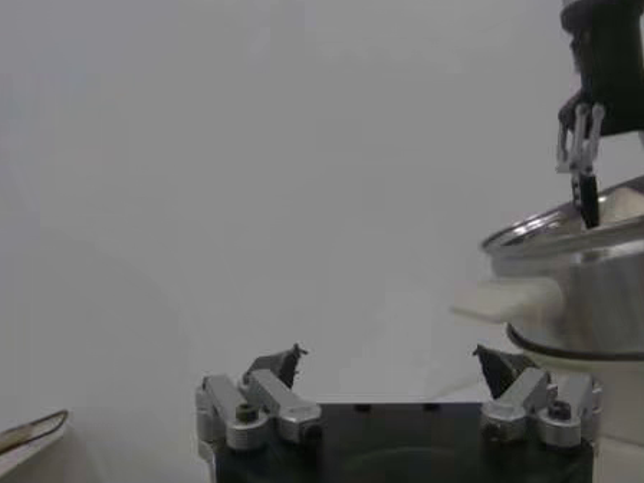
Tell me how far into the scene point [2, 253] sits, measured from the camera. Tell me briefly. About 699 mm.
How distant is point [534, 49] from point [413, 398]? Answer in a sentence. The distance is about 537 mm.
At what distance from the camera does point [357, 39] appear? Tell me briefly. Depth: 665 mm.
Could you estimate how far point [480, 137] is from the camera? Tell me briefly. 665 mm from the camera.
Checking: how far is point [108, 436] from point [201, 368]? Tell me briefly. ~168 mm
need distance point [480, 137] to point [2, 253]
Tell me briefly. 696 mm
